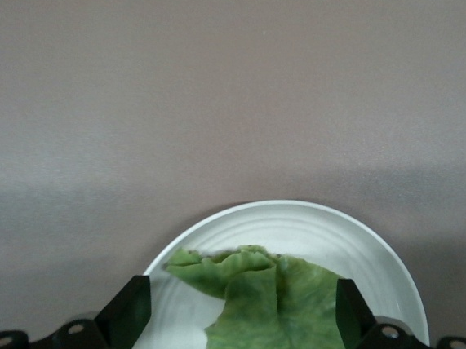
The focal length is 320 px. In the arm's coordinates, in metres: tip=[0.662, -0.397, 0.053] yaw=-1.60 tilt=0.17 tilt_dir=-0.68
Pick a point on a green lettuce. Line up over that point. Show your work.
Green lettuce: at (269, 309)
Going straight down, the gripper lands at: (241, 274)
Gap right in the picture ≈ 0.018 m
Gap up in the picture ≈ -0.023 m
Picture right, in the arm's axes = (cos(yaw), sin(yaw)) = (cos(-1.60), sin(-1.60)) = (-0.029, -1.000)
Picture up, in the arm's axes = (-sin(yaw), cos(yaw)) = (1.000, -0.029)
Move = gap right * picture right + gap up * picture up = 0.018 * (-0.029, -1.000) + (-0.023) * (1.000, -0.029) = (-0.024, -0.017) m
New position = tip + move = (0.662, -0.397) + (-0.024, -0.017) = (0.638, -0.414) m
Length of the move = sqrt((-0.024)^2 + (-0.017)^2) = 0.029 m
Lined up to begin with (within 0.02 m)? 0.029 >= 0.02, so no
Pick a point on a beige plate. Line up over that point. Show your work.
Beige plate: at (286, 219)
Going straight down, the gripper lands at: (241, 274)
Gap right in the picture ≈ 0.030 m
Gap up in the picture ≈ 0.034 m
Picture right, in the arm's axes = (cos(yaw), sin(yaw)) = (cos(-1.60), sin(-1.60)) = (-0.029, -1.000)
Picture up, in the arm's axes = (-sin(yaw), cos(yaw)) = (1.000, -0.029)
Move = gap right * picture right + gap up * picture up = 0.030 * (-0.029, -1.000) + 0.034 * (1.000, -0.029) = (0.033, -0.031) m
New position = tip + move = (0.662, -0.397) + (0.033, -0.031) = (0.695, -0.428) m
Length of the move = sqrt(0.033^2 + (-0.031)^2) = 0.045 m
Lined up to begin with (within 0.02 m)? 0.045 >= 0.02, so no
